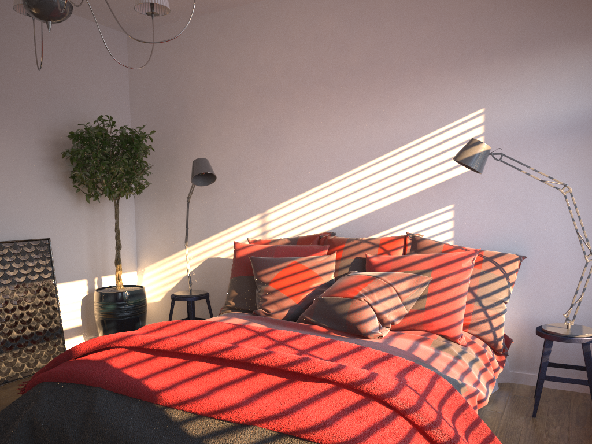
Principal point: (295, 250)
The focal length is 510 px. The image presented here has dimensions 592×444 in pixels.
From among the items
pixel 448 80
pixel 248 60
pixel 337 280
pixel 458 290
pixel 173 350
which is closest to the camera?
pixel 173 350

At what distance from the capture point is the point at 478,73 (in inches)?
136

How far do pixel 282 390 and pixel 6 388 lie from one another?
8.43 feet

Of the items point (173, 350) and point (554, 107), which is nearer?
point (173, 350)

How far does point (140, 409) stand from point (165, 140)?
10.7ft

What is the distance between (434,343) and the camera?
8.99ft

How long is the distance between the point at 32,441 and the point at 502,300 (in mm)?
2626

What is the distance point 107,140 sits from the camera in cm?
421

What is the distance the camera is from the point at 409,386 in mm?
1919

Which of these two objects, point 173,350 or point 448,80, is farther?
point 448,80

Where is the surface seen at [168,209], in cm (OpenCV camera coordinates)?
(-121, -39, 486)

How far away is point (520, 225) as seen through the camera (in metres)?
3.40

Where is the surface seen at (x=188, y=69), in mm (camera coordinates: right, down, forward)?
(-966, -1631, 4610)

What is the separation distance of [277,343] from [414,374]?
642 millimetres

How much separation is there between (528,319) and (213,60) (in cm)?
328

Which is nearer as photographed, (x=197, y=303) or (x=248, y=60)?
(x=248, y=60)

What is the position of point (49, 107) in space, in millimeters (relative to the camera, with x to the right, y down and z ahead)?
(-2037, -1176, 4230)

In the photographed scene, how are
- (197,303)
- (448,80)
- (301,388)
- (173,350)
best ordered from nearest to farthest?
(301,388)
(173,350)
(448,80)
(197,303)

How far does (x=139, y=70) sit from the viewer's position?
4.89 m

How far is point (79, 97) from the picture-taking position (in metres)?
4.48

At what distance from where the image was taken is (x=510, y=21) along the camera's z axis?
131 inches

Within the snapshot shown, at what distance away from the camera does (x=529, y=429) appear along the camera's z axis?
277 centimetres

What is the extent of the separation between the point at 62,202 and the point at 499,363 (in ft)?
11.9
